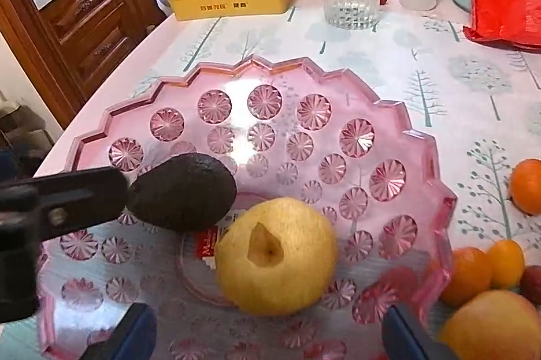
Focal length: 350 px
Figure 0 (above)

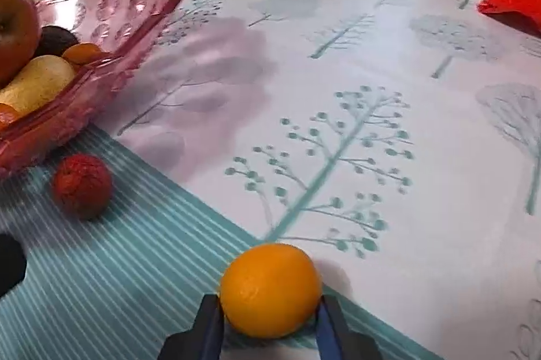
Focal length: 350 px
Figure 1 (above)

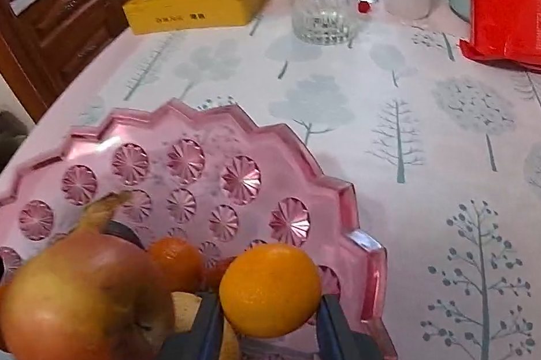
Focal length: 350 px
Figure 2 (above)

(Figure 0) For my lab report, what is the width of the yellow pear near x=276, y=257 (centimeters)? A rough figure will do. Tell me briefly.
My estimate is 6cm.

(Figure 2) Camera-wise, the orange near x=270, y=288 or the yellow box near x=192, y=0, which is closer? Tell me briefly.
the orange

